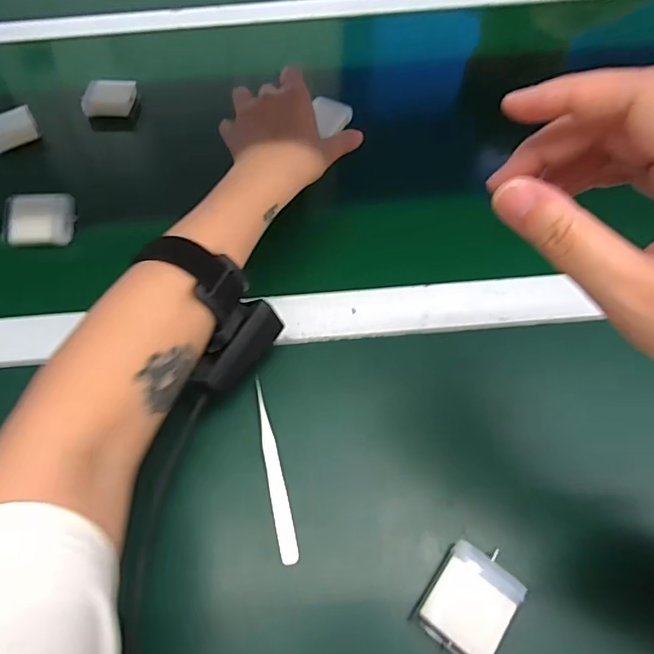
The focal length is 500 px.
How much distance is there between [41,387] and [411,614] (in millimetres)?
238

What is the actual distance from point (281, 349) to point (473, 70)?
0.96 m

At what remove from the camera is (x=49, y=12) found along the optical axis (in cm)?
74.5

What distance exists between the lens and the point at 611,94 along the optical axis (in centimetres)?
16.4

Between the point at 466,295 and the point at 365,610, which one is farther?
the point at 466,295

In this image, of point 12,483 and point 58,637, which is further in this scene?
point 12,483

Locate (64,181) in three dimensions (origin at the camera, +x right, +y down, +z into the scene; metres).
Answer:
(-0.927, -0.511, 1.692)

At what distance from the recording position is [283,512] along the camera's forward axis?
32.4 centimetres

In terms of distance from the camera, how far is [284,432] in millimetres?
346

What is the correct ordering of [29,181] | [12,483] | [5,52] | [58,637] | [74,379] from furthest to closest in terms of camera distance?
[29,181] > [5,52] > [74,379] > [12,483] > [58,637]

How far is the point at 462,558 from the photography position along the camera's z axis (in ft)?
0.98

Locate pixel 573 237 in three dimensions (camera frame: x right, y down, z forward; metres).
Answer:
(0.084, -0.031, 0.177)

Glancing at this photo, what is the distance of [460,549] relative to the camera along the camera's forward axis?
0.999 ft

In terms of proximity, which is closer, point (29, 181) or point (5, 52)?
point (5, 52)

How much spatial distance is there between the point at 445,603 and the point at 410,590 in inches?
0.91

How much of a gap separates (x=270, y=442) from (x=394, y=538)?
0.10 meters

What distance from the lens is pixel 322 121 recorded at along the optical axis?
499mm

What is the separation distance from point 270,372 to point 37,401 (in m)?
0.16

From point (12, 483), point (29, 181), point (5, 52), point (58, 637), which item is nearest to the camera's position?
point (58, 637)

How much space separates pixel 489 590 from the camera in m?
0.29

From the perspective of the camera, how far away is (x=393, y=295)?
40.6cm

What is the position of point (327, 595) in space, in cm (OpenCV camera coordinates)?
(-0.1, 15.6, 30.7)

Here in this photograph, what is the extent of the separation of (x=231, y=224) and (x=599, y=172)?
0.20 meters
